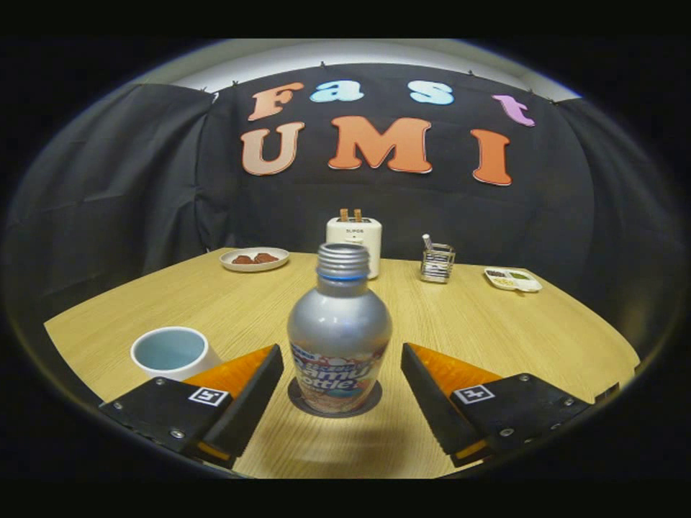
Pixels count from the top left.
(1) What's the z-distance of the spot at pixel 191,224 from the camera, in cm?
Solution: Somewhere near 100.2 centimeters.
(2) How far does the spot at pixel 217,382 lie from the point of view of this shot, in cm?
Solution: I'd estimate 8.6 centimeters.
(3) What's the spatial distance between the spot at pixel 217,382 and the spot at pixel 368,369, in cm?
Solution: Best guess: 10.0 centimeters.
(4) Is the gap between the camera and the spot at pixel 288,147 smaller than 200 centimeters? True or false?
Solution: true
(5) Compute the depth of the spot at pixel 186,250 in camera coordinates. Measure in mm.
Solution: Maybe 1004 millimeters.
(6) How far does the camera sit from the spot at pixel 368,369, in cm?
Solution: It's roughly 14.3 centimeters from the lens.
